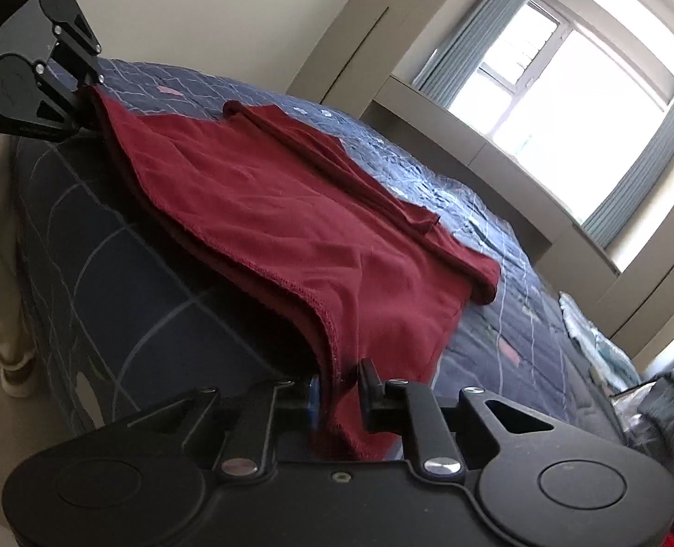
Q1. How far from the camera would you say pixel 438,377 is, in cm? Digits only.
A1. 21.8

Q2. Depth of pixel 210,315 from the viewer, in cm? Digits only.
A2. 16.6

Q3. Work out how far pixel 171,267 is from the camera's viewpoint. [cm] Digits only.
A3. 17.4

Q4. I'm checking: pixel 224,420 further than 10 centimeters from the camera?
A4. no

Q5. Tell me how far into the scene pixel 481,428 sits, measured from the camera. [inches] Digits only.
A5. 2.7

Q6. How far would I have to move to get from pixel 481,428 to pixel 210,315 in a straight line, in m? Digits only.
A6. 0.139

